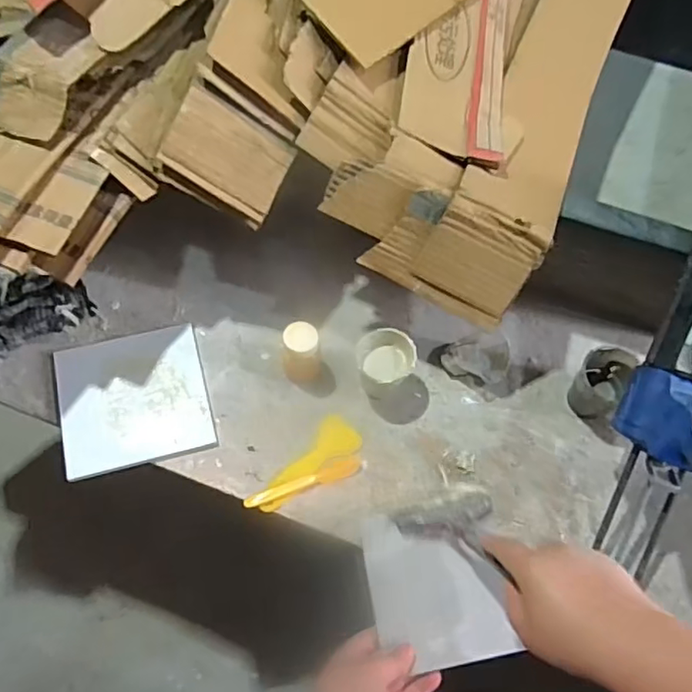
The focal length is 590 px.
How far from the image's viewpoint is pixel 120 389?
0.640m

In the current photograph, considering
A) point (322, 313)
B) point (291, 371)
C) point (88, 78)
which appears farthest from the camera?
point (322, 313)

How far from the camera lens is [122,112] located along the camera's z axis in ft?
1.830

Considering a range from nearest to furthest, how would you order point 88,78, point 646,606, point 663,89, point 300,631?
point 646,606
point 88,78
point 663,89
point 300,631

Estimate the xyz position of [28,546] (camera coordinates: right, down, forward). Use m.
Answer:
(-0.703, 0.449, 1.299)

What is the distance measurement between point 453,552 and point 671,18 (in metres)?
0.795

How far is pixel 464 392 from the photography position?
26.31 inches

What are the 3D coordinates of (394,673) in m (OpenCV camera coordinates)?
(0.043, 0.290, 0.498)

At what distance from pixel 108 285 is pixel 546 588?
1.889 ft

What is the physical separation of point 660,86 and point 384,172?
563 mm

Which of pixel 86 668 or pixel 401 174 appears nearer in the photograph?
pixel 401 174

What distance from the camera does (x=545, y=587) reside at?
0.409m

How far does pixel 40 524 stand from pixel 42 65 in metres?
1.081

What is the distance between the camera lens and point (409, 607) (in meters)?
0.546

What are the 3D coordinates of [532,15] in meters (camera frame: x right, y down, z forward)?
(0.206, -0.360, 0.674)

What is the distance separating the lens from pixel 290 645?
1.601 m

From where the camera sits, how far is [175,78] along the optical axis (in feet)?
1.866

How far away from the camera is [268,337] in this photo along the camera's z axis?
0.689 metres

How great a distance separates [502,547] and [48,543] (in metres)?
1.178

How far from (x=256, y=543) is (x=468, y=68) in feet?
4.600

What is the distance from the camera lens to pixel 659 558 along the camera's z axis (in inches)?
23.31

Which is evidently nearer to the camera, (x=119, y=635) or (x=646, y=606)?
(x=646, y=606)

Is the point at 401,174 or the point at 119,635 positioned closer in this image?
the point at 401,174
